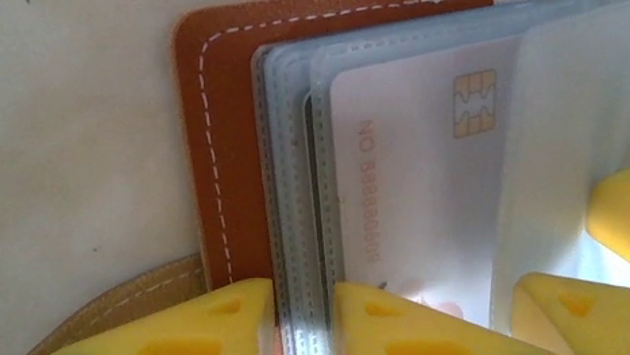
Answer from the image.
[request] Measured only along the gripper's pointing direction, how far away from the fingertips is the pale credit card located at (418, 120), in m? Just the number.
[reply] 0.013
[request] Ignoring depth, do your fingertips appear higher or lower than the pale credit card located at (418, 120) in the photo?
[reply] lower
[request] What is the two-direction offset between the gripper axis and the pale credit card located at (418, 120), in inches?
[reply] 0.8 to the right, 1.2 up
